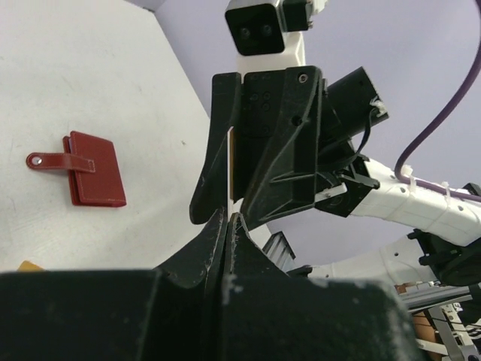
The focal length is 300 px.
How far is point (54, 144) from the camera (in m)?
0.39
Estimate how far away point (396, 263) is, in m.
0.46
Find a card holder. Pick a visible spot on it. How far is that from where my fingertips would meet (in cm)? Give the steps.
Where the fingertips would meet: at (229, 218), depth ≈ 14.9 cm
Card holder: at (89, 158), depth ≈ 40.6 cm
Forward = object depth - fingertip depth = 40.6 - 14.9 = 25.7 cm
Right of the fingertips ≈ -20.2 cm
Down from the fingertips ≈ -5.2 cm
Straight-line distance = √(forward² + right² + down²) = √(25.7² + (-20.2)² + (-5.2)²) = 33.1 cm
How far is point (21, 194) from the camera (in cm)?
33.3
